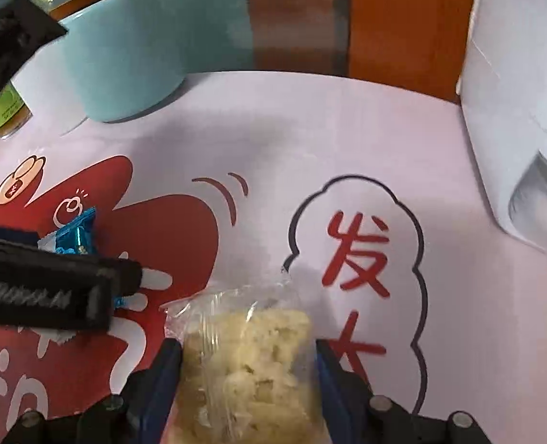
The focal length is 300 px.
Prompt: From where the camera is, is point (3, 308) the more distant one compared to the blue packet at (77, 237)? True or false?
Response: false

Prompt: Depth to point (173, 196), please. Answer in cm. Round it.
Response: 18 cm

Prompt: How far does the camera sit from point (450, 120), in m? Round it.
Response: 0.22 m

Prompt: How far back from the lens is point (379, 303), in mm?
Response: 134 mm

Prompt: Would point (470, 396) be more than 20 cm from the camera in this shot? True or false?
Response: false

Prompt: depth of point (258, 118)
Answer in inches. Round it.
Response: 9 in

